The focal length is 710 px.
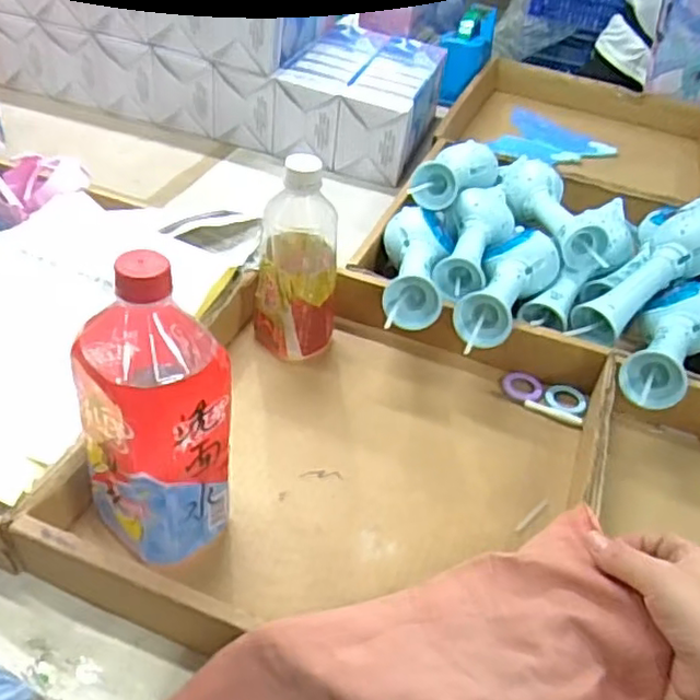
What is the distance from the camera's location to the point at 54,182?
726 mm

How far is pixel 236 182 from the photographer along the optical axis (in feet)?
2.981

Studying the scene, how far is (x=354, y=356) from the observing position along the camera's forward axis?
681mm

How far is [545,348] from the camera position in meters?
0.663

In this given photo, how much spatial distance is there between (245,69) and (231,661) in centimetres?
74.1

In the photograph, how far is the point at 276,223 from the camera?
603 millimetres

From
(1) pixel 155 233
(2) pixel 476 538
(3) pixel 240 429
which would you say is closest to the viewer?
(2) pixel 476 538

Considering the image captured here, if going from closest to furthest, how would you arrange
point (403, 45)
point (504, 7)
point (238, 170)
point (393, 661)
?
point (393, 661) → point (238, 170) → point (403, 45) → point (504, 7)

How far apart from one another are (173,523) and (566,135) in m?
0.893

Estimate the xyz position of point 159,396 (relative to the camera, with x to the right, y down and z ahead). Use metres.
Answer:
(-0.105, 0.026, 0.392)

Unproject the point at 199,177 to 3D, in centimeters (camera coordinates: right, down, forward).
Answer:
(-19.2, -22.0, 90.7)

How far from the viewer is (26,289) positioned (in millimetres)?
617

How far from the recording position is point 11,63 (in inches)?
40.72

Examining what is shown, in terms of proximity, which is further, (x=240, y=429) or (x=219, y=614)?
(x=240, y=429)

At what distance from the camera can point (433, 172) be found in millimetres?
752

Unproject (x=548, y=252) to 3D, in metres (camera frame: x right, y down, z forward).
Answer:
(0.201, -0.099, 0.718)

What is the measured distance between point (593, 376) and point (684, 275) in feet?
0.548

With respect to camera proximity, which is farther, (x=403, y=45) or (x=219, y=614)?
(x=403, y=45)

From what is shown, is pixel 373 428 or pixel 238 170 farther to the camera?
pixel 238 170

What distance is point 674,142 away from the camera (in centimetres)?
106.8

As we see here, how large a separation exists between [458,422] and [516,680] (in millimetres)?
256

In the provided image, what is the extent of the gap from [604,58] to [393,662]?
1.291m

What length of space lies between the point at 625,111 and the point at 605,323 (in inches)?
23.55
